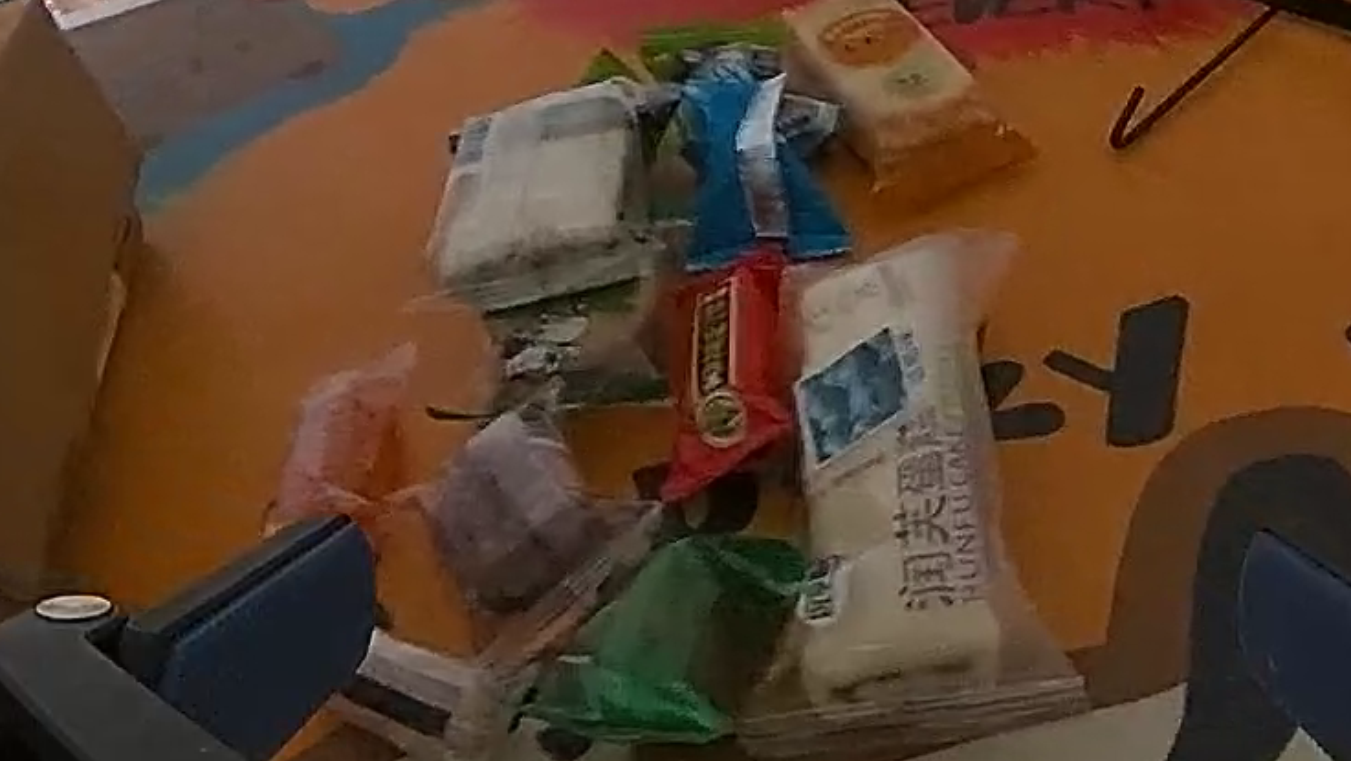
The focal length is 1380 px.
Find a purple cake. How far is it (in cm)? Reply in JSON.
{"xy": [510, 510], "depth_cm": 29.2}
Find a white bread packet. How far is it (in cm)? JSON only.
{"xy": [895, 474], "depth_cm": 27.0}
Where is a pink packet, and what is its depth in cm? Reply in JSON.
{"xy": [345, 428], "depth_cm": 33.4}
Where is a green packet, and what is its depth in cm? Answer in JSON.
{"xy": [666, 639], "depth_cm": 25.3}
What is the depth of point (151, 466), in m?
0.36
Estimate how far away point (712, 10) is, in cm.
50.3
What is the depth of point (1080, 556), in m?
0.29
